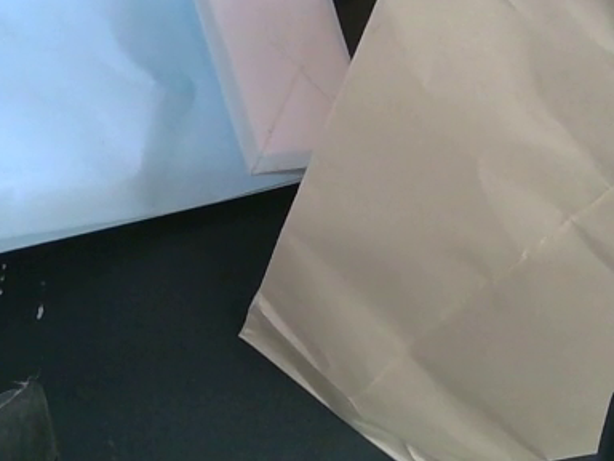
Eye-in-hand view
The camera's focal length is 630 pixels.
From where the picture was taken, the spot at 67,258 is about thirty centimetres away.
The Euclidean distance from the spot at 67,258 to the spot at 352,332 measures sixteen centimetres.
The estimated depth of the spot at 462,373 from the camera is nineteen centimetres.
Along the camera's viewing axis, the spot at 525,18 is ten centimetres out.
The actual distance between the spot at 525,18 and the spot at 462,373 is close to twelve centimetres.
The distance separating the spot at 218,220 and the spot at 565,228 is roughly twenty-two centimetres.
The camera sees the spot at 218,220 at a depth of thirty-three centimetres.
